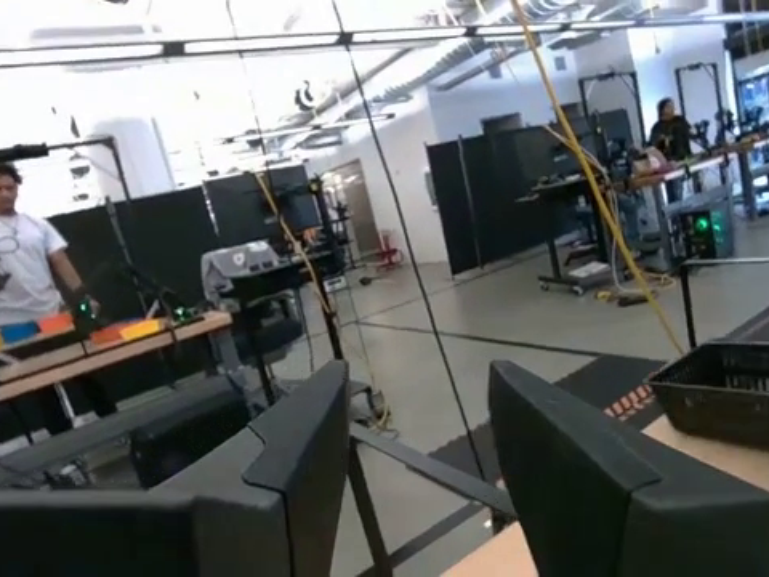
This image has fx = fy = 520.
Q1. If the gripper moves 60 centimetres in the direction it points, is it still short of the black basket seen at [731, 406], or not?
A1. no

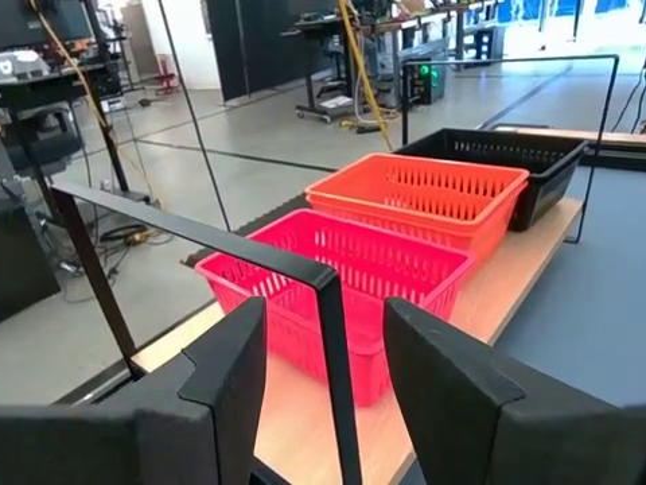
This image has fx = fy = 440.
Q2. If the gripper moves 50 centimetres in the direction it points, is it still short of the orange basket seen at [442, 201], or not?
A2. no

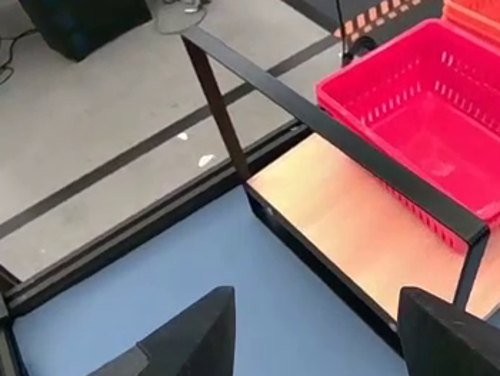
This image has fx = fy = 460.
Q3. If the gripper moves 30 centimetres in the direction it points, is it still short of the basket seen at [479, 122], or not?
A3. no

